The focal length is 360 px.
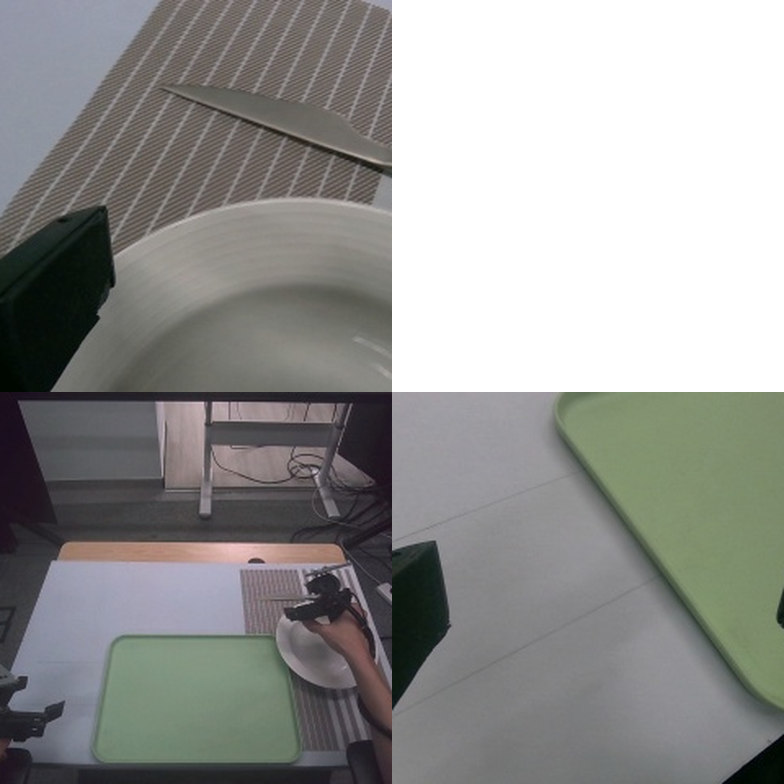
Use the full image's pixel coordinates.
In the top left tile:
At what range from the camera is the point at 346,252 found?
0.120m

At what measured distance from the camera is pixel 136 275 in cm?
12.5

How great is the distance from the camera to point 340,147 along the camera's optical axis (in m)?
0.168

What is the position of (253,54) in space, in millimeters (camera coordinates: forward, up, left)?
(195, 79, -33)

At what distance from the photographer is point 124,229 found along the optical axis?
16.8 cm

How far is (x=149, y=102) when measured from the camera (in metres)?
0.191

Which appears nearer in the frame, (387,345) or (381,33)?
(387,345)

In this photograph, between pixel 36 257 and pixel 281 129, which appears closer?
pixel 36 257

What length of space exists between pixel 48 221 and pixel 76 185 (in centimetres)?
2.0

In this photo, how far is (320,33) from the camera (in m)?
0.196

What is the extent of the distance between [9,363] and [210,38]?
18.6cm

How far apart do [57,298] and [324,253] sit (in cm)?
8.7

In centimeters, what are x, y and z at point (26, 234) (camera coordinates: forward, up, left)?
(17.1, -1.7, 7.4)

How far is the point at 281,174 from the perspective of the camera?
169mm

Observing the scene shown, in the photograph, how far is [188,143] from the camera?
180 mm

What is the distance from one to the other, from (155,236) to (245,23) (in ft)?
0.473

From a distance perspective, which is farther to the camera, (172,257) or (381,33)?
(381,33)
